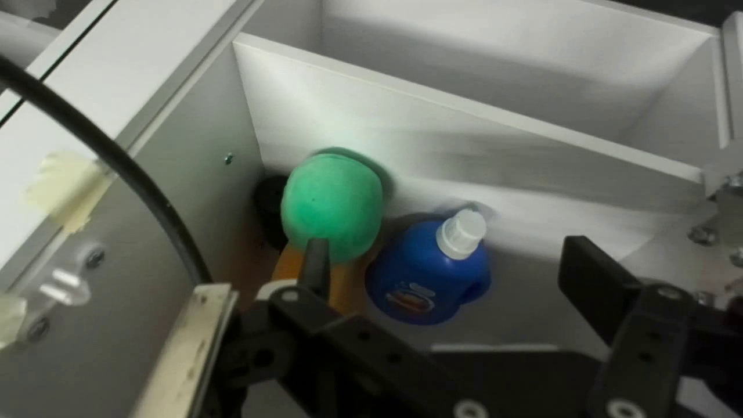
In OpenGL-style texture coordinates with v = 0 at the bottom of the image, which has the smaller v, the green sponge or the orange form?
A: the orange form
B: the green sponge
-> A
If the white cap near [462, 233] slides right in the image, does the sideways gap between it and the green sponge get smaller?
A: no
B: yes
-> A
Which side of the orange form, right or left, should a spoon go if it must sit between the orange form and the white cap near [462, 233] in the picture?
A: right
B: left
-> A
If the image is covered over from the top downward, is the green sponge hidden before the orange form?
A: yes
B: no
-> A
In a mirrored copy of this image, which would be further left, the blue bottle near [421, 261] or the orange form?
A: the orange form
B: the blue bottle
-> B
